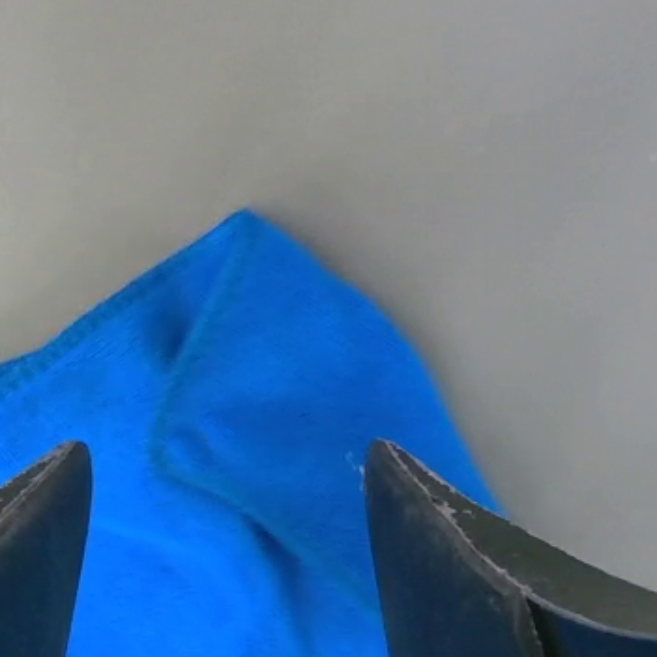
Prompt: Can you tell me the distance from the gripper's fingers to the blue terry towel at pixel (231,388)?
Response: About 4.5 cm.

